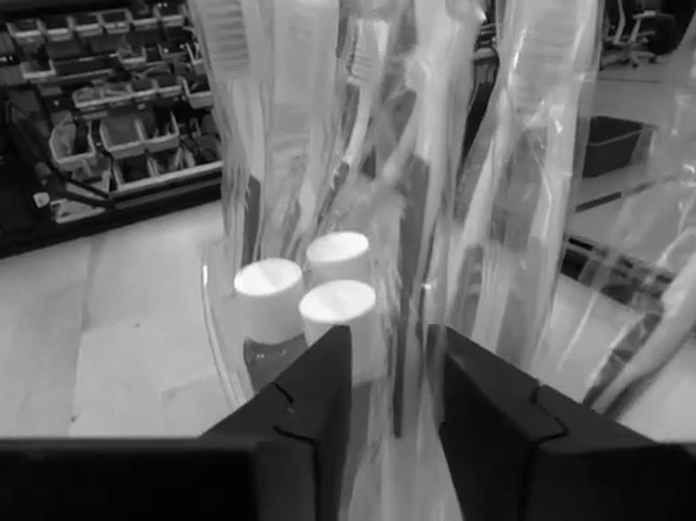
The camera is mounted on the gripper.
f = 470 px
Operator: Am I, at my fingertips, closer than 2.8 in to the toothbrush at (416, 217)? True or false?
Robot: true
